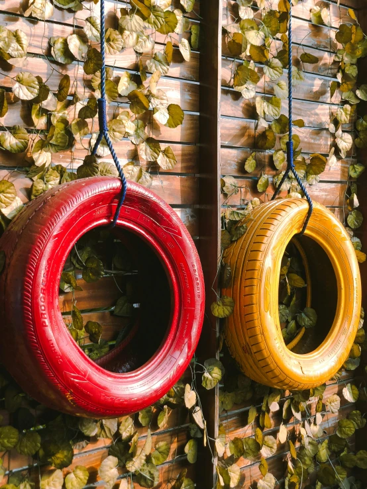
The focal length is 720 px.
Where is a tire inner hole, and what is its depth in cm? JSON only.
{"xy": [116, 299], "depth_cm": 194.7}
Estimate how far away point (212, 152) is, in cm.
203.9
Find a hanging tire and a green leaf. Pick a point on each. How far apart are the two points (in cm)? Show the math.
Hanging tire: pixel (263, 296), depth ≈ 191.8 cm
Green leaf: pixel (212, 373), depth ≈ 200.7 cm
Difference across the image ≈ 25.9 cm
Depth difference = 200.7 − 191.8 = 8.9 cm
Straight-line distance = √(difference across the image² + depth difference²) = √(25.9² + 8.9²) = 27.4 cm
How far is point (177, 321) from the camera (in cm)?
183.8
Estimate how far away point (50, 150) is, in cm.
180.6
